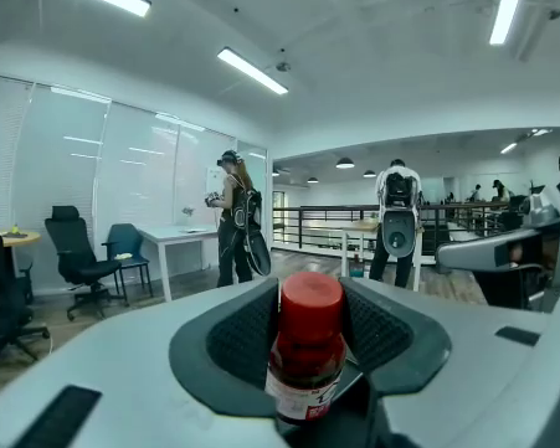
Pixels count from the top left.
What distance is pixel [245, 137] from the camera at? 349.8 cm.
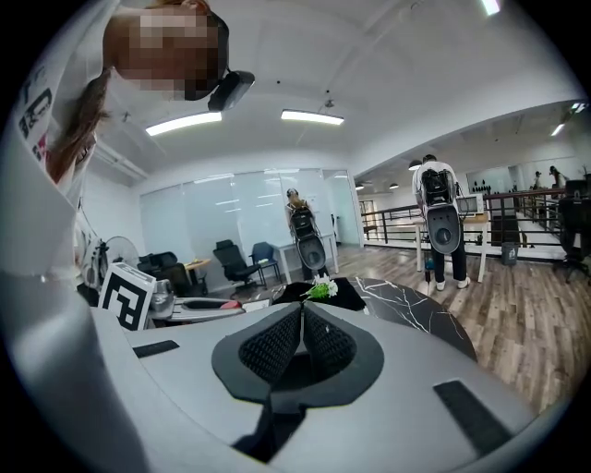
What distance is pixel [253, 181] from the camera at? 284.2 cm.
